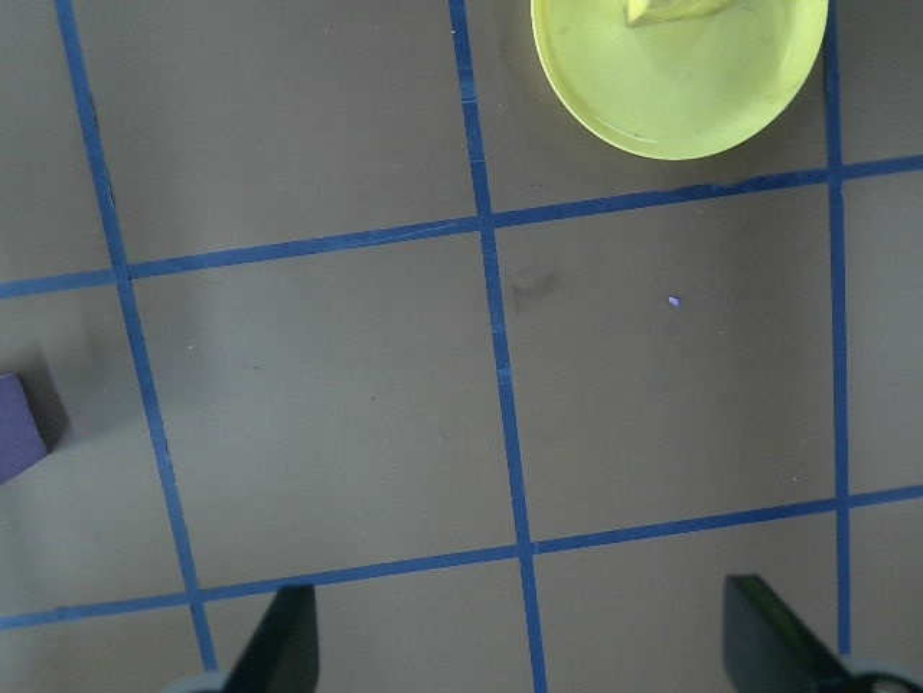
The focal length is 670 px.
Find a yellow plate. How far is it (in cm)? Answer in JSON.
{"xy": [684, 87], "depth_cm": 42.7}
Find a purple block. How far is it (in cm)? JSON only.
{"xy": [23, 448], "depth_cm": 44.1}
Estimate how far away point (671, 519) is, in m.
0.491
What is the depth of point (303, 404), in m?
0.462
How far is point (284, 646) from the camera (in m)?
0.120
